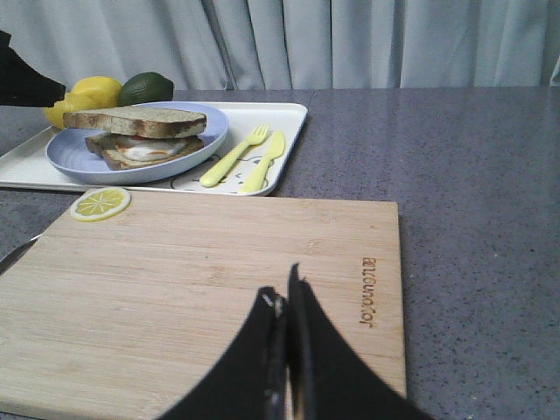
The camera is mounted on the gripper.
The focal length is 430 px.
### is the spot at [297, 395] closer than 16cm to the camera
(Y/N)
Y

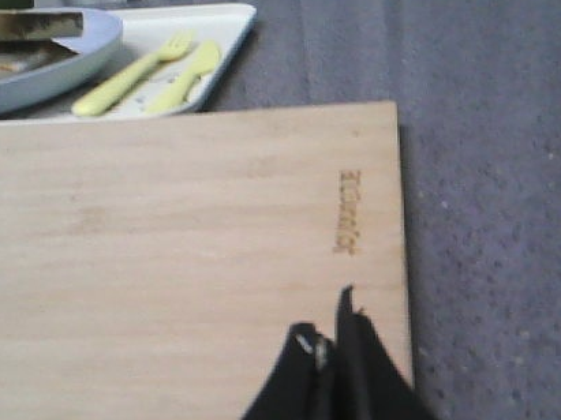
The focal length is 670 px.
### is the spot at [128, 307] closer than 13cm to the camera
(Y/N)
N

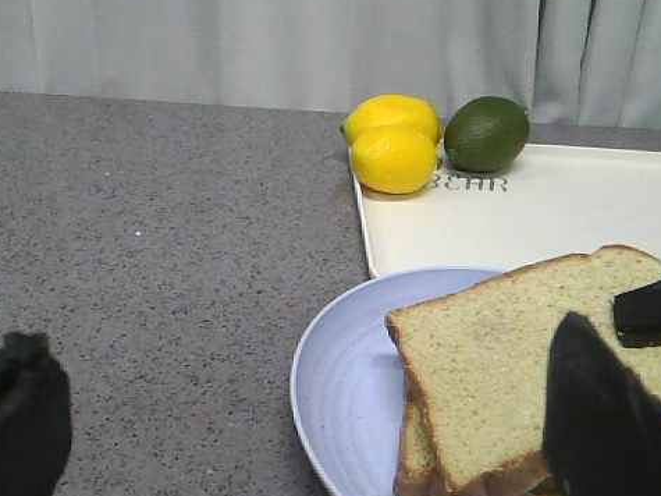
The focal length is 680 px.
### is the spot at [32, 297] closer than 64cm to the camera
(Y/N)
Y

